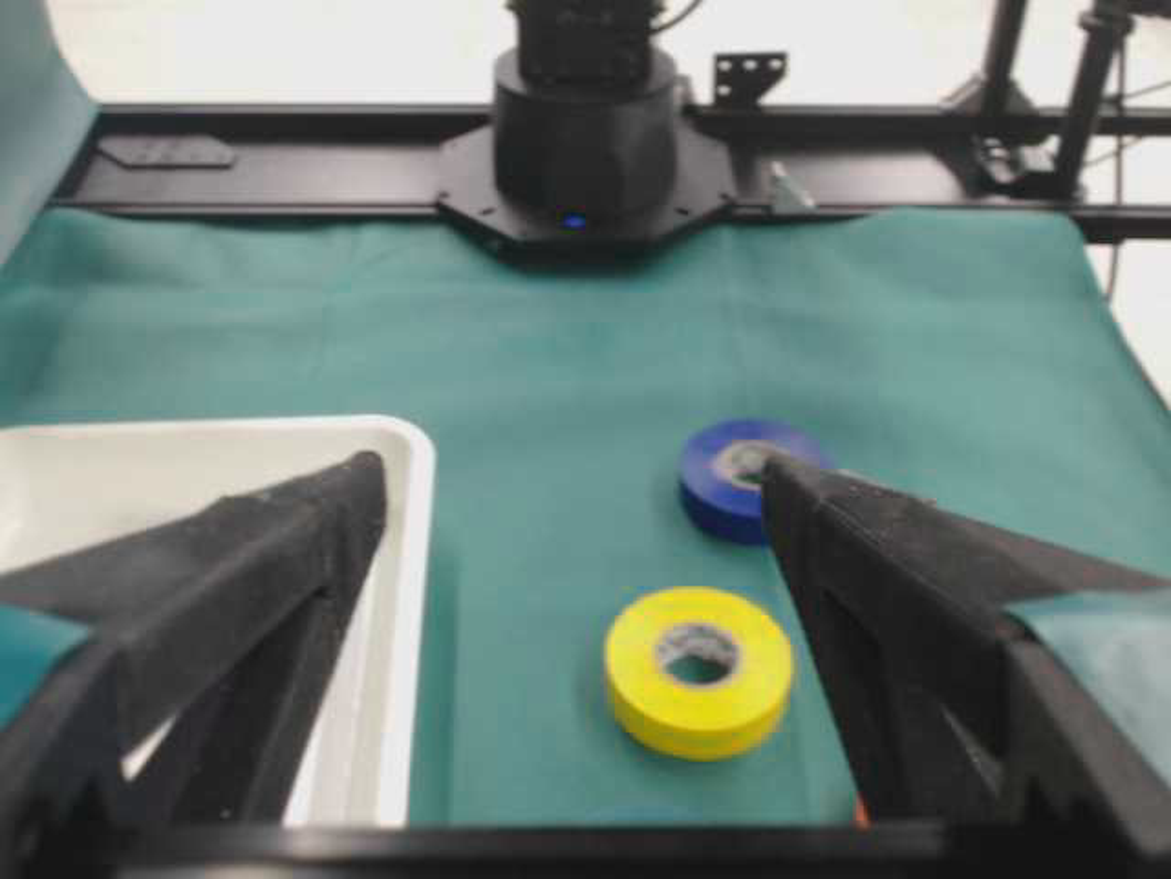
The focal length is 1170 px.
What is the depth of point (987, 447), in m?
0.608
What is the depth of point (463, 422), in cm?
62.1
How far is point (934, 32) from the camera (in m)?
2.231
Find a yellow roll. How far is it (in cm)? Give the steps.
Location: (692, 722)
Edges: (606, 674), (793, 674)
Apparent size = 793 - 606 = 187 px
True size ≈ 7.4 cm
Depth = focal length * true size / apparent size = 1170 * 7.4 / 187 = 46.3 cm
